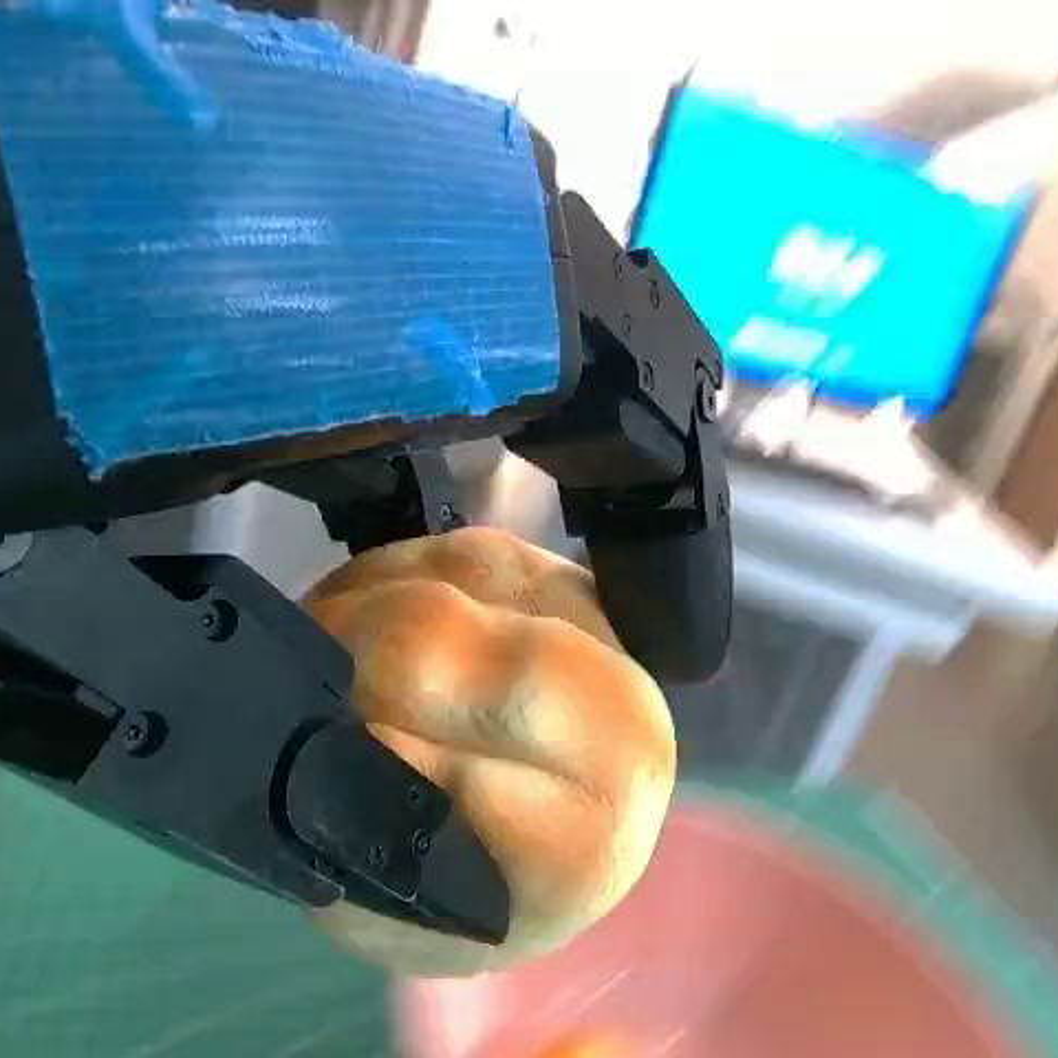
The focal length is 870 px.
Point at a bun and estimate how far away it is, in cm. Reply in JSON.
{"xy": [576, 717], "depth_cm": 11.8}
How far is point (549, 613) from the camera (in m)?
0.139
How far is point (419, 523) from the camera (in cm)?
15.6
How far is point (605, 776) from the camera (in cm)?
11.9
